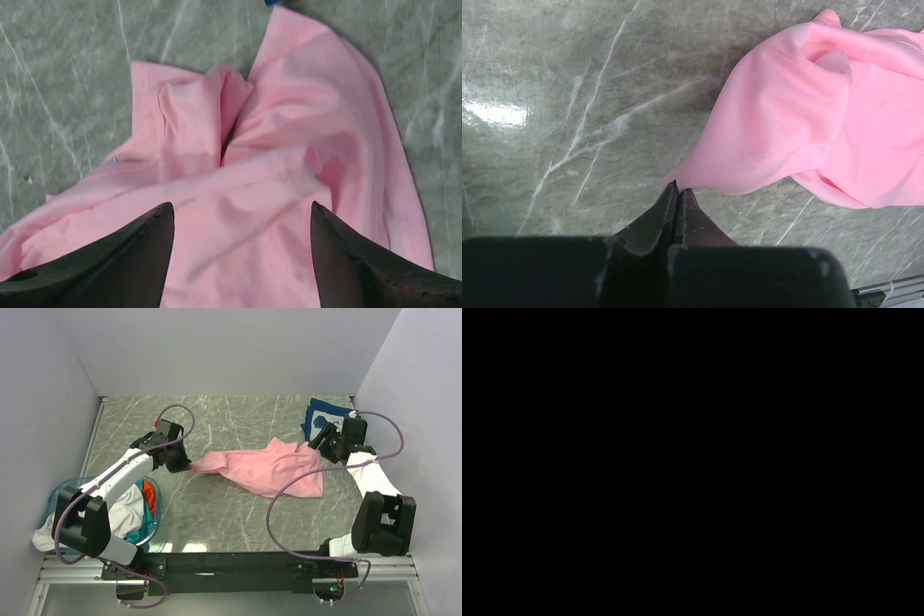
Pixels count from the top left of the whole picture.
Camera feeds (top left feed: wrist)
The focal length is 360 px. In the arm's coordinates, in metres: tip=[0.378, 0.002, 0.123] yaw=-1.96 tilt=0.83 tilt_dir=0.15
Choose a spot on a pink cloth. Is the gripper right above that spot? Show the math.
Pink cloth: at (256, 160)
Going straight down, the gripper lands at: (297, 182)
Gap right in the image ≈ -0.026 m
Gap up in the image ≈ 0.011 m
Image right, in the arm's axes = (cos(yaw), sin(yaw)) = (cos(-1.96), sin(-1.96)) = (-0.379, -0.925)
Image up, in the arm's axes = (-sin(yaw), cos(yaw)) = (0.925, -0.379)
Move = gap right · image right + gap up · image up = -0.026 · (-0.379, -0.925) + 0.011 · (0.925, -0.379) = (0.020, 0.020) m
Goal = tip + move = (0.378, 0.002) + (0.020, 0.020) = (0.398, 0.022) m
Length of the move = √(0.020² + 0.020²) = 0.028 m
Lined up (within 0.02 m)? 0.028 ≥ 0.02, so no
